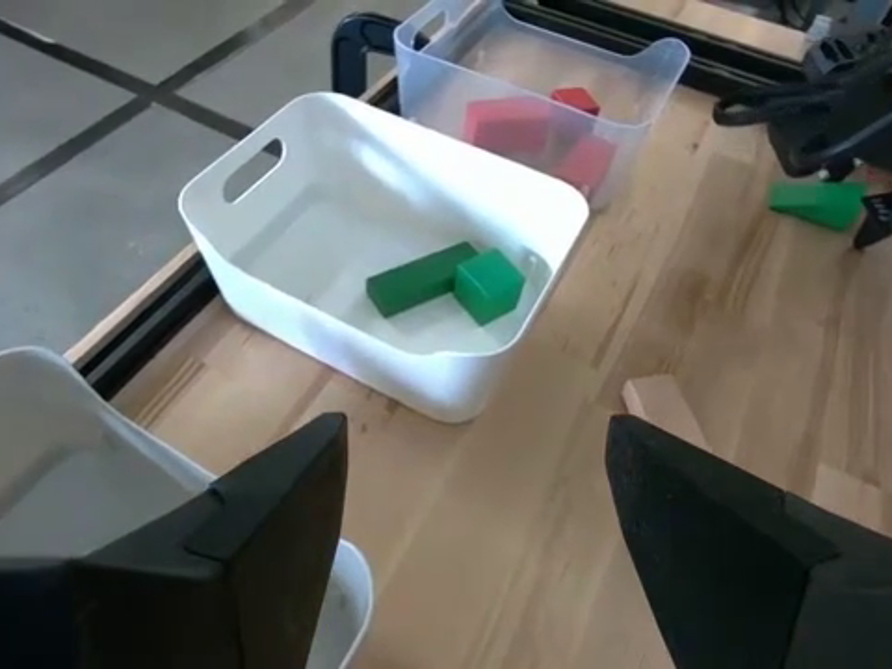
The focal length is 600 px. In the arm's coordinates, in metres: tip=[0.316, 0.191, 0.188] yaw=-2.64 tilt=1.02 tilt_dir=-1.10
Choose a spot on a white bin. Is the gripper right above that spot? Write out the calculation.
White bin: pixel (13, 474)
Where the gripper would land: (434, 662)
Offset right in the image ≈ -0.203 m
Offset up in the image ≈ 0.071 m
Image right, in the arm's axes = (cos(yaw), sin(yaw)) = (cos(-2.64), sin(-2.64)) = (-0.877, -0.481)
Image up, in the arm's axes = (-sin(yaw), cos(yaw)) = (0.481, -0.877)
Move = offset right * image right + offset up * image up = -0.203 * (-0.877, -0.481) + 0.071 * (0.481, -0.877) = (0.212, 0.035) m
New position = tip + move = (0.316, 0.191) + (0.212, 0.035) = (0.528, 0.226) m
Distance to move = sqrt(0.212^2 + 0.035^2) = 0.215 m
Lined up (within 0.02 m)? 0.215 >= 0.02, so no
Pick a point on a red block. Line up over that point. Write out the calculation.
Red block: pixel (506, 131)
Where the gripper would land: (434, 662)
Offset right in the image ≈ 0.048 m
Offset up in the image ≈ 0.332 m
Image right, in the arm's axes = (cos(yaw), sin(yaw)) = (cos(-2.64), sin(-2.64)) = (-0.877, -0.481)
Image up, in the arm's axes = (-sin(yaw), cos(yaw)) = (0.481, -0.877)
Move = offset right * image right + offset up * image up = 0.048 * (-0.877, -0.481) + 0.332 * (0.481, -0.877) = (0.118, -0.314) m
New position = tip + move = (0.316, 0.191) + (0.118, -0.314) = (0.434, -0.123) m
Distance to move = sqrt(0.118^2 + (-0.314)^2) = 0.335 m
Lined up before moving (within 0.02 m)? 0.335 >= 0.02, so no
